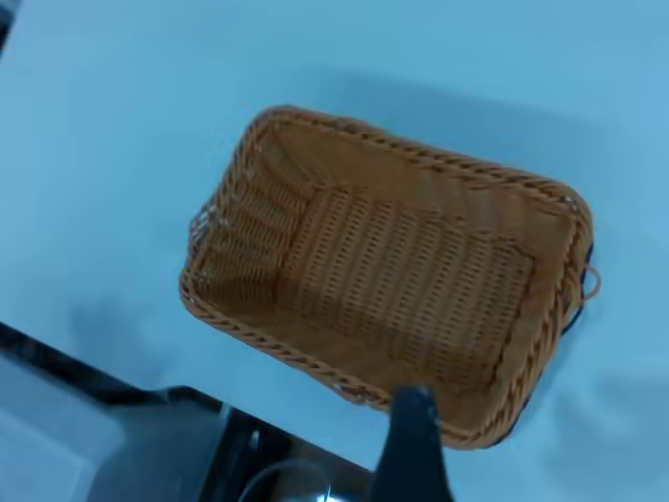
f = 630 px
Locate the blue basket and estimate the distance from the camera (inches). I don't see any blue basket in this image.
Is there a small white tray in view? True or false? False.
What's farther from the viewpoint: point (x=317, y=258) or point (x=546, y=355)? I'd go with point (x=317, y=258).
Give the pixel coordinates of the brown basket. (x=397, y=271)
